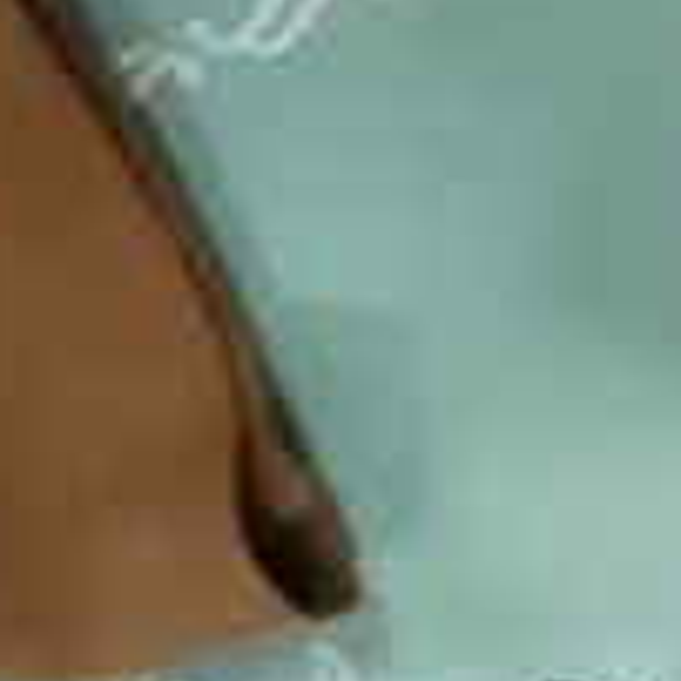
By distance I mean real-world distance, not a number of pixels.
Euclidean distance point (327, 57) to point (664, 421): 6.7 cm.
depth to point (327, 57): 21.3 cm.
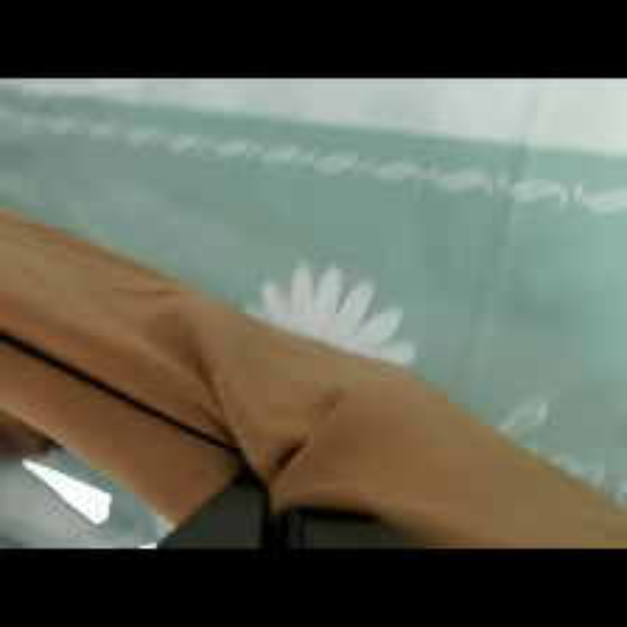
Euclidean distance point (116, 214) to point (225, 191): 7.8 cm.
depth to point (110, 188): 40.3 cm.
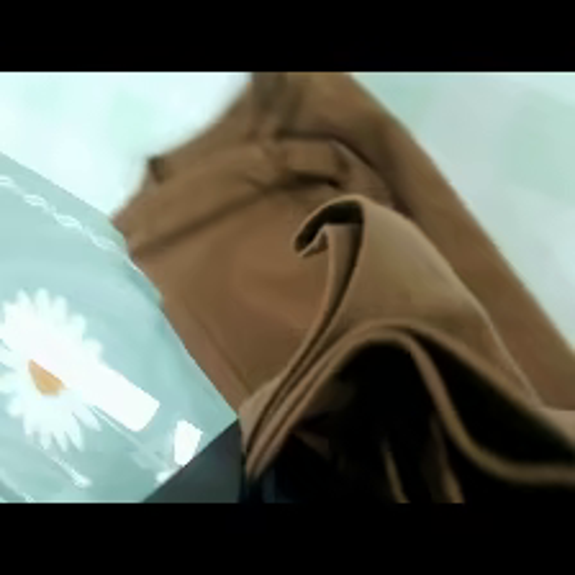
Euclidean distance point (506, 201) to point (532, 222): 1.5 cm.
depth to point (101, 191): 40.1 cm.
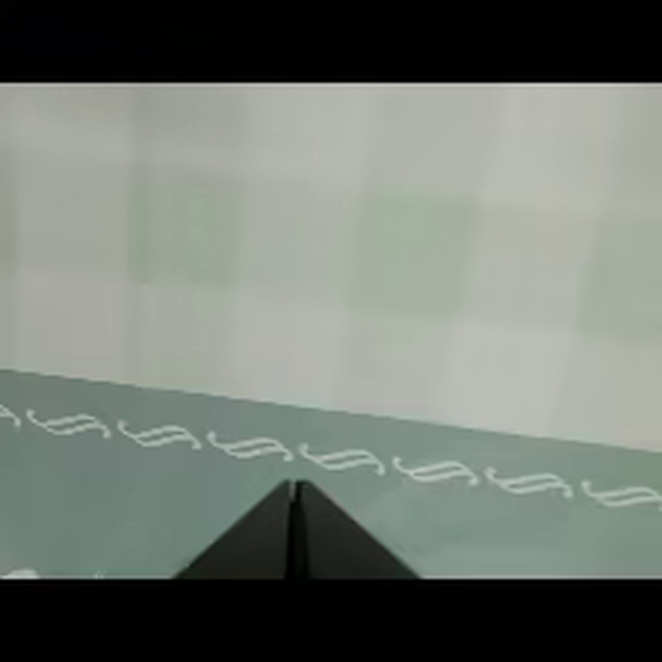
Euclidean distance point (356, 149) to point (217, 261): 6.2 cm.
depth to point (199, 483): 27.4 cm.
